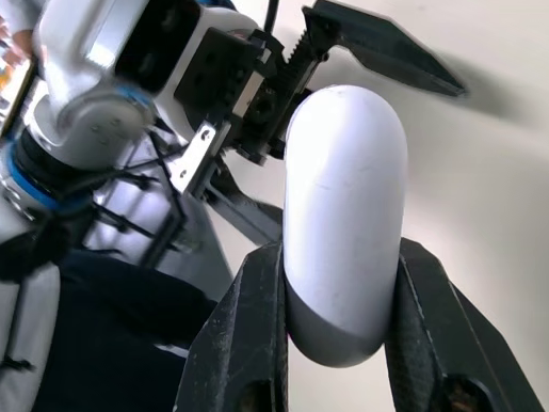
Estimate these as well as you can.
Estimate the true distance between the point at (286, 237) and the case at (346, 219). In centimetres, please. 1.3 cm.
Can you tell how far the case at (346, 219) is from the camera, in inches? 2.7 in.
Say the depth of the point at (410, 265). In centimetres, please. 7.4 cm.
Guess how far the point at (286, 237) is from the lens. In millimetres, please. 76 mm.
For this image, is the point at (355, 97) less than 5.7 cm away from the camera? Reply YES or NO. NO.
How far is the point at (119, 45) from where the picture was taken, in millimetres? 127 mm.
